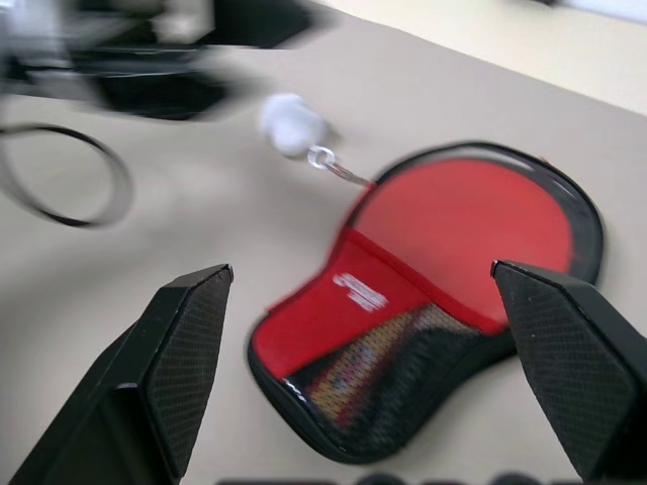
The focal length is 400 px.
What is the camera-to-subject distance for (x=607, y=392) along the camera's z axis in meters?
0.063

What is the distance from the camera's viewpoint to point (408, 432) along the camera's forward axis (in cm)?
21.0

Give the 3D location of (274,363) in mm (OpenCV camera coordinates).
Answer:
(-26, 73, 240)

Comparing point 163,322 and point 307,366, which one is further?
point 307,366

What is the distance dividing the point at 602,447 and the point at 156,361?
74mm

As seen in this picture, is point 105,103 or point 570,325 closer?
point 570,325

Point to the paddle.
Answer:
(389,349)

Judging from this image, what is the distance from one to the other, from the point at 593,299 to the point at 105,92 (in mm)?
198

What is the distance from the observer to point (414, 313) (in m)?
0.247

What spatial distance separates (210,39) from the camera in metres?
0.210

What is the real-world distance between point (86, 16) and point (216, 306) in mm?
165

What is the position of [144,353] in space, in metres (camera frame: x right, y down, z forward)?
(-0.028, 0.018, 0.064)

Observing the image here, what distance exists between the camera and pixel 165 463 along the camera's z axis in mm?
65

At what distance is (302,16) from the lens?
197mm

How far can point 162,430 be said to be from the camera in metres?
0.064

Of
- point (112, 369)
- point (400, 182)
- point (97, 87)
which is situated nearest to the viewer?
point (112, 369)

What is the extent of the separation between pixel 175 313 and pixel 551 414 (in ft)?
0.249

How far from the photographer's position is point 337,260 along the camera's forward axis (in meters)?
0.279
